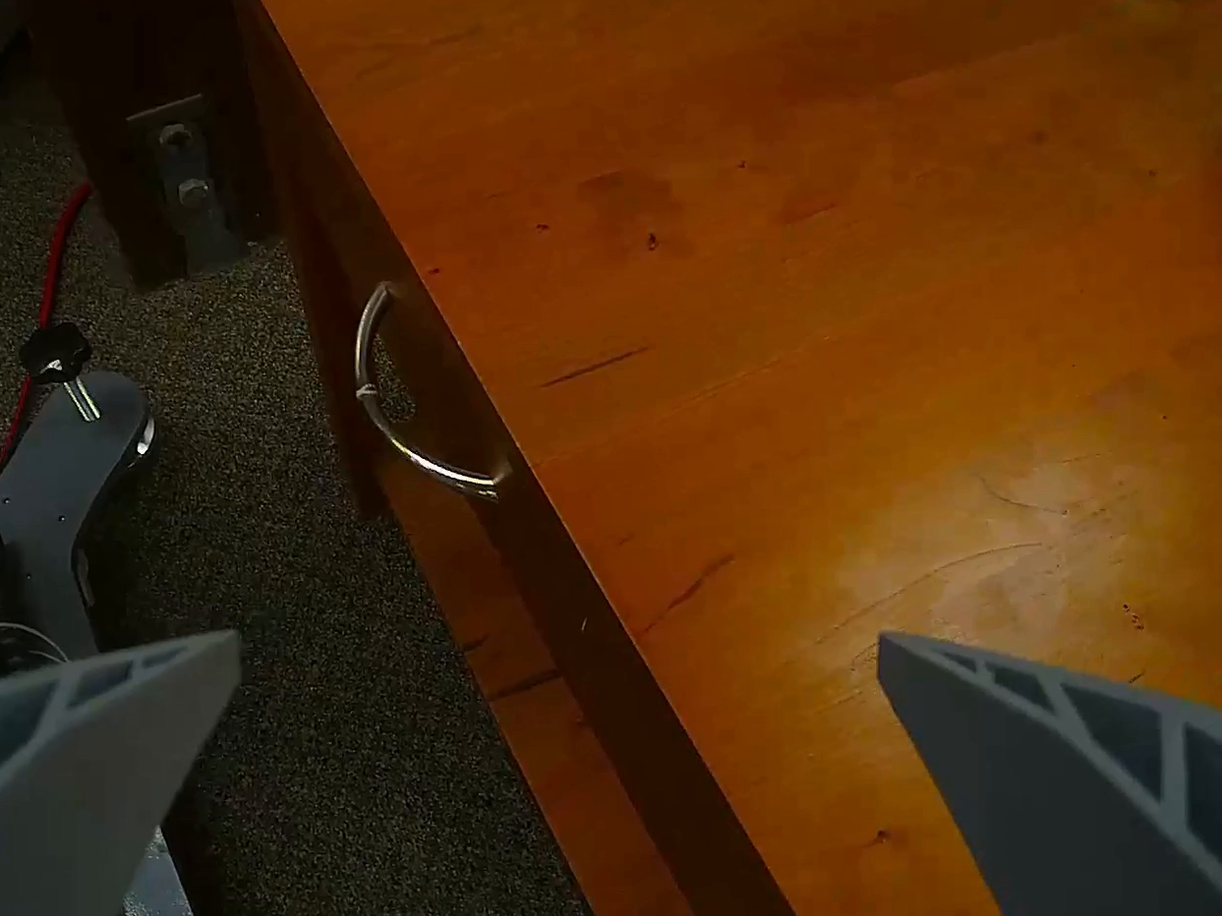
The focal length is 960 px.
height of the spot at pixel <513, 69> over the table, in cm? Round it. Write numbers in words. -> Zero centimetres
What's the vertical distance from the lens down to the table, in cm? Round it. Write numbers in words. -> Twenty-four centimetres
